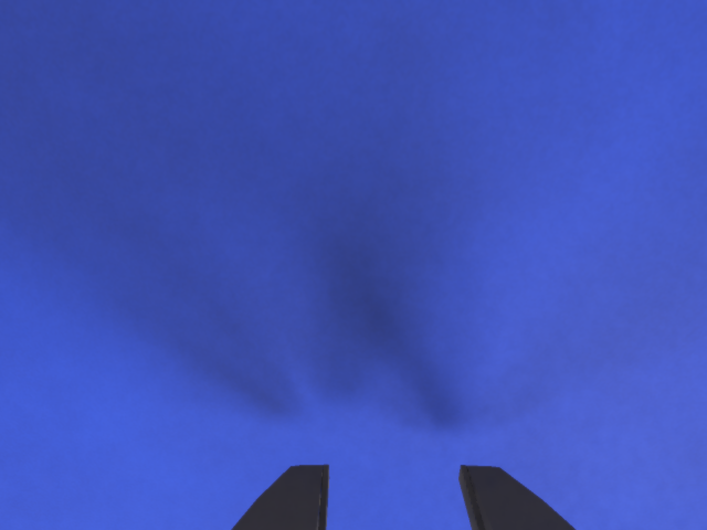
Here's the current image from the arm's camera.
Verify: TCP axis passes within 5 centimetres of the spot at pixel (390, 7).
No.
Tell me which is closer to the gripper: the spot at pixel (393, 383) or the spot at pixel (60, 324).
spot at pixel (393, 383)
what's the forward distance to the spot at pixel (390, 7) from the fingertips along the approach axis
Answer in cm.
1.2
